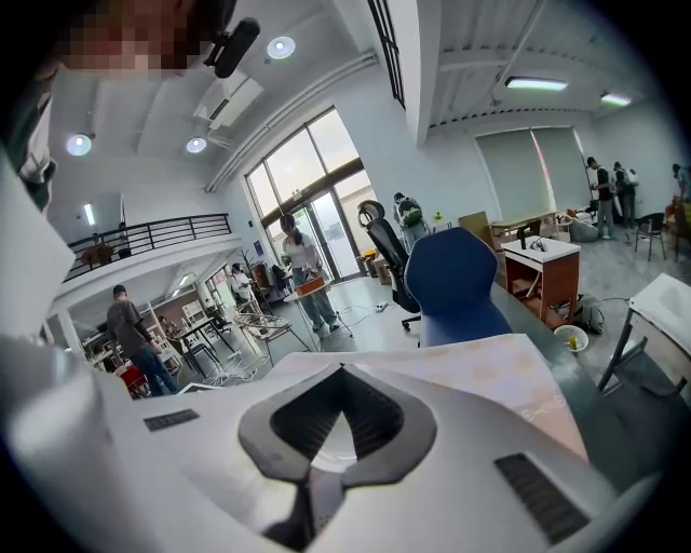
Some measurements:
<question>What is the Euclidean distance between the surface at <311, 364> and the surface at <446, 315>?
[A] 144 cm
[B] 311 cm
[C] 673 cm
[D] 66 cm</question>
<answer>[D] 66 cm</answer>
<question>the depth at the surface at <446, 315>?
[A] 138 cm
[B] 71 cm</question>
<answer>[B] 71 cm</answer>
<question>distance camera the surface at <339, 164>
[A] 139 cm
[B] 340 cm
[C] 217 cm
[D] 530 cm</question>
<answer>[B] 340 cm</answer>
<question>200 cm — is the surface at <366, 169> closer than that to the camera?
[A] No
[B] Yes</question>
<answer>[A] No</answer>
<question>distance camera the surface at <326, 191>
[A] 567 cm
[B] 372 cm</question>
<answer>[B] 372 cm</answer>
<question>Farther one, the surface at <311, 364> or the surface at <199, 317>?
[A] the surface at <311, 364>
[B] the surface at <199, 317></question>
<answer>[B] the surface at <199, 317></answer>
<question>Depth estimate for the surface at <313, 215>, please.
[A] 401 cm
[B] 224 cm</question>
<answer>[A] 401 cm</answer>
